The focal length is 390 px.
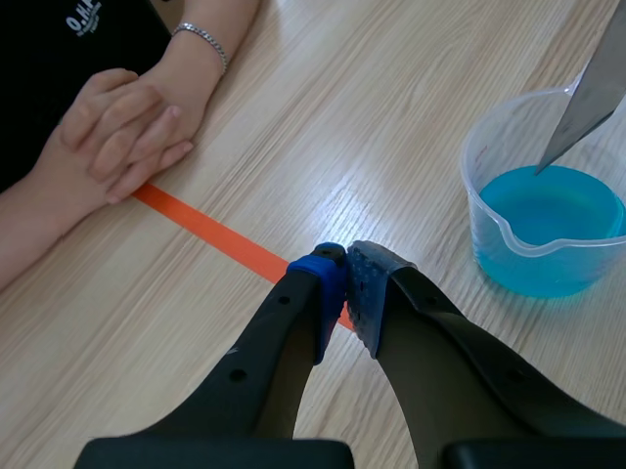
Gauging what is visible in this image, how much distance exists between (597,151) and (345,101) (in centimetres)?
20.6

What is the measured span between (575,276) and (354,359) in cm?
13.0

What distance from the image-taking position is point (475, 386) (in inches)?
2.50

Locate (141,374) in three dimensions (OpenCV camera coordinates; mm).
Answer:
(-128, 97, 280)

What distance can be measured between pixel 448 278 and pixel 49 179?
0.356 meters

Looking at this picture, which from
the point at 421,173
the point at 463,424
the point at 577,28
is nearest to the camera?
the point at 463,424

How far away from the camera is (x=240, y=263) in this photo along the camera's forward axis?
30.4 centimetres

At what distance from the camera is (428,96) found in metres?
0.335

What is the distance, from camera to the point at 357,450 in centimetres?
21.6

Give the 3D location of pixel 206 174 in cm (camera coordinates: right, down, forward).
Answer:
(-10.4, -6.5, 36.7)

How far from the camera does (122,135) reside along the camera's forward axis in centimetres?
32.8

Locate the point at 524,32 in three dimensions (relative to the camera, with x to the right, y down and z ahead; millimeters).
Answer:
(187, -187, 339)

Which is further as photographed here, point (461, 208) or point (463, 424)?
point (461, 208)

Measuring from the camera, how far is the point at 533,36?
33.4 cm

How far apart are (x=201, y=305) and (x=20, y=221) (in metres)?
0.203

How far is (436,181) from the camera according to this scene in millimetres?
289

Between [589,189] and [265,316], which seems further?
[589,189]

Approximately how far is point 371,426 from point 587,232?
0.556 ft

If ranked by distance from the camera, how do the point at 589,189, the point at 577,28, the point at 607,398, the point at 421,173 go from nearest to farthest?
the point at 607,398, the point at 589,189, the point at 421,173, the point at 577,28

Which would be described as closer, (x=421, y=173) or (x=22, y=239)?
(x=421, y=173)

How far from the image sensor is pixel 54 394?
0.962ft

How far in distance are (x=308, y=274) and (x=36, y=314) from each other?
13.78 inches

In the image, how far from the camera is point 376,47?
1.275 ft
